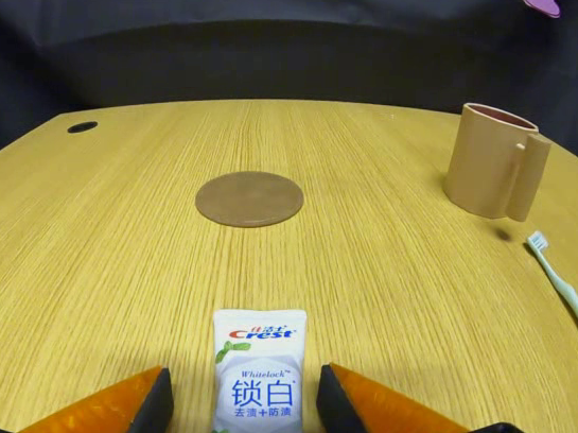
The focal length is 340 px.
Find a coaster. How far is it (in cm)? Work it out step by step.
Location: (250, 198)
Edges: (195, 199), (303, 199)
Apparent size = 303 - 195 = 108 px
Actual size ≈ 8.4 cm
Depth = focal length · actual size / apparent size = 340 · 8.4 / 108 = 26.4 cm
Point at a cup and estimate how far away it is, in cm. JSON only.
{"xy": [493, 174], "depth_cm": 20.8}
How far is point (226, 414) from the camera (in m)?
0.117
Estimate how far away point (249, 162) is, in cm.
32.3
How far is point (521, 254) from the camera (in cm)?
19.9
